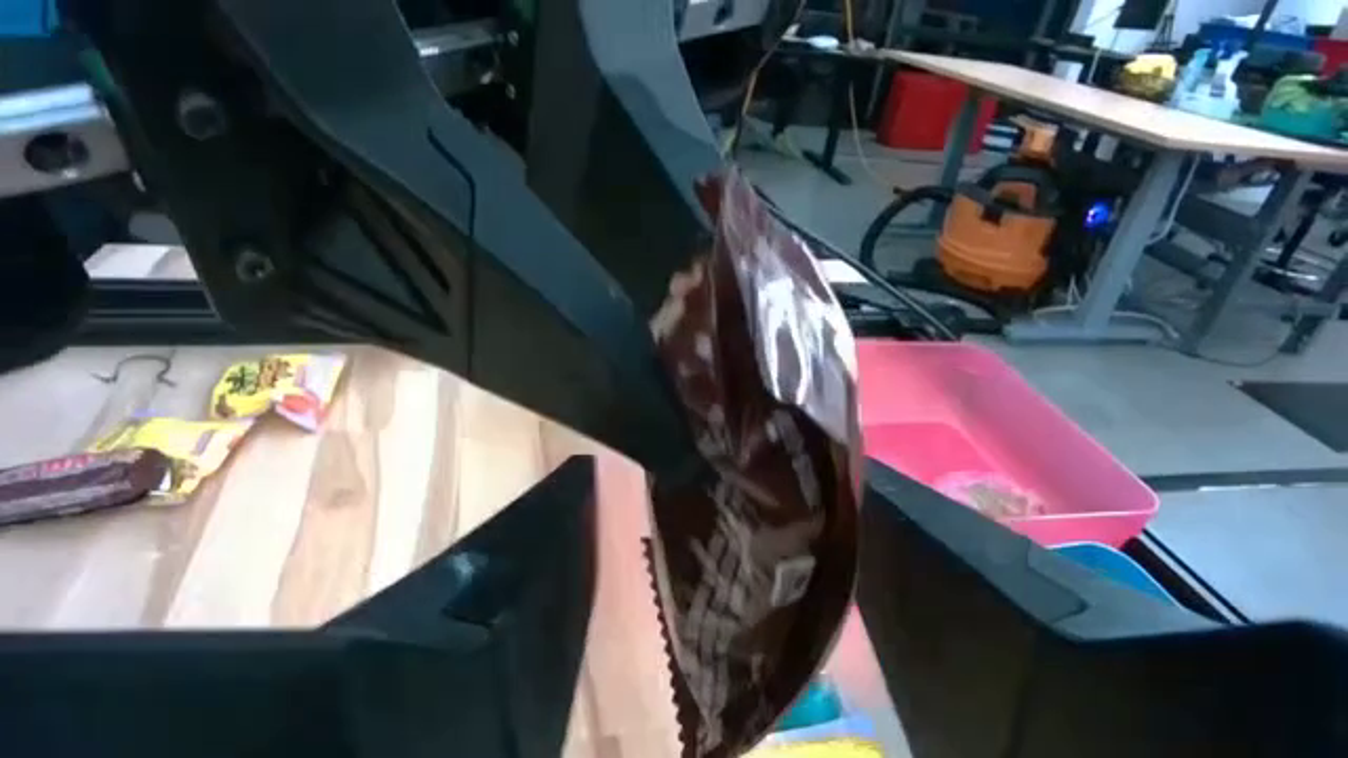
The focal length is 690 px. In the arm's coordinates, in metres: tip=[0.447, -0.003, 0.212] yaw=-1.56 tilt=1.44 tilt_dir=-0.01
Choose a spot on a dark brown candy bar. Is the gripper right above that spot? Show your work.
Dark brown candy bar: at (81, 483)
Going straight down, the gripper lands: below the image
Error right in the image ≈ -0.303 m
Error up in the image ≈ 0.202 m
Image right, in the arm's axes = (cos(yaw), sin(yaw)) = (cos(-1.56), sin(-1.56)) = (0.011, -1.000)
Image up, in the arm's axes = (-sin(yaw), cos(yaw)) = (1.000, 0.011)
Move = error right * image right + error up * image up = -0.303 * (0.011, -1.000) + 0.202 * (1.000, 0.011) = (0.199, 0.305) m
Target = tip + move = (0.447, -0.003) + (0.199, 0.305) = (0.646, 0.302) m
Distance to move = sqrt(0.199^2 + 0.305^2) = 0.364 m
Lined up (within 0.02 m)? 0.364 >= 0.02, so no
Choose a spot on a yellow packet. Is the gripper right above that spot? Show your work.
Yellow packet: at (287, 382)
Going straight down, the gripper lands: below the image
Error right in the image ≈ -0.251 m
Error up in the image ≈ 0.317 m
Image right, in the arm's axes = (cos(yaw), sin(yaw)) = (cos(-1.56), sin(-1.56)) = (0.011, -1.000)
Image up, in the arm's axes = (-sin(yaw), cos(yaw)) = (1.000, 0.011)
Move = error right * image right + error up * image up = -0.251 * (0.011, -1.000) + 0.317 * (1.000, 0.011) = (0.314, 0.254) m
Target = tip + move = (0.447, -0.003) + (0.314, 0.254) = (0.761, 0.251) m
Distance to move = sqrt(0.314^2 + 0.254^2) = 0.404 m
Lined up (within 0.02 m)? 0.404 >= 0.02, so no
